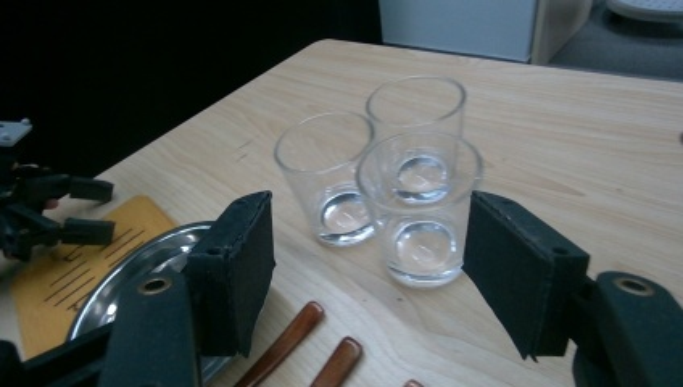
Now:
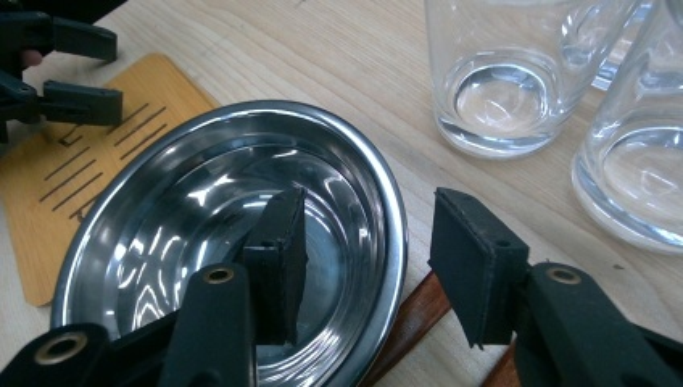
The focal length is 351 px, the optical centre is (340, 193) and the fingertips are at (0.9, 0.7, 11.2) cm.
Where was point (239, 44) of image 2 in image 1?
[198, 186]
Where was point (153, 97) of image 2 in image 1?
[136, 224]
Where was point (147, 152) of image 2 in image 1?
[128, 258]
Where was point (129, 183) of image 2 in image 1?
[114, 278]
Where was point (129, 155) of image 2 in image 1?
[115, 263]
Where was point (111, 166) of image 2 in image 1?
[101, 272]
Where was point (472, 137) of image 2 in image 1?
[332, 235]
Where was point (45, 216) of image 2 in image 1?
[48, 311]
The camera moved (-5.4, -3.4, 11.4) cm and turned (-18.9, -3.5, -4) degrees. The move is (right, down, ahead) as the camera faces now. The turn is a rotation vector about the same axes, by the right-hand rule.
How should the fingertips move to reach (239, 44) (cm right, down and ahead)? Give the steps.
In image 1: (198, 186)
Lens distortion: small
With the camera's turn undone = (198, 186) rotated by (18.9, 3.5, 4) degrees = (219, 57)
Disparity in x = 219 - 239 = -20 px
Pixels from centre = 219 - 340 = -121 px
Depth = (focal length × move right - pixels from centre × move ahead) / disparity = (351 × (-5.4) - (-121) × 11.4) / (-20) = (-1895.4 - (-1379.4)) / (-20) = -516 / (-20) = 25.8 cm
Right of the camera = (x - centre x) × depth / focal length = (239 - 340) × 25.8 / 351 = -7.4 cm
Down from the camera = (y - centre y) × depth / focal length = (44 - 193) × 25.8 / 351 = -11.0 cm
Offset = (right, down, depth) - fingertips = (-7.4, -11.0, 25.8) - (0.9, 0.7, 11.2) = (-8.3, -11.7, 14.6) cm
Would closing now pinch that exact spot? no
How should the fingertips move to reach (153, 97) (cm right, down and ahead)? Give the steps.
In image 1: (136, 224)
Lens distortion: small
With the camera's turn undone = (136, 224) rotated by (18.9, 3.5, 4) degrees = (160, 94)
Disparity in x = 160 - 153 = 7 px, too small to triangulate
Depth by eye ≈ 23.9 cm
Right of the camera = (x - centre x) × depth / focal length = (153 - 340) × 23.9 / 351 = -12.7 cm
Down from the camera = (y - centre y) × depth / focal length = (97 - 193) × 23.9 / 351 = -6.5 cm
Offset = (right, down, depth) - fingertips = (-12.7, -6.5, 23.9) - (0.9, 0.7, 11.2) = (-13.6, -7.2, 12.7) cm
Would closing now pinch that exact spot? no
